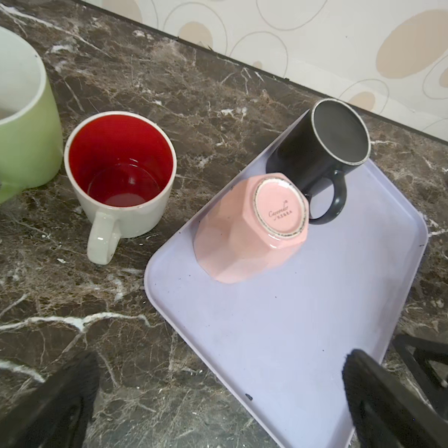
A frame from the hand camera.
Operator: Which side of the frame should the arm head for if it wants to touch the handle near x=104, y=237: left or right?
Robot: left
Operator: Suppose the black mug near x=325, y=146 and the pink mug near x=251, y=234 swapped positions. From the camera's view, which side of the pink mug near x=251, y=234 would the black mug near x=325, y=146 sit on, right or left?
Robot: left
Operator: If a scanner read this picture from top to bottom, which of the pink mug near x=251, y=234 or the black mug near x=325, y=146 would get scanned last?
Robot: the pink mug
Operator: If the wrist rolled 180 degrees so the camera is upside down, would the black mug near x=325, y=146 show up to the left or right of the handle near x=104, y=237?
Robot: left
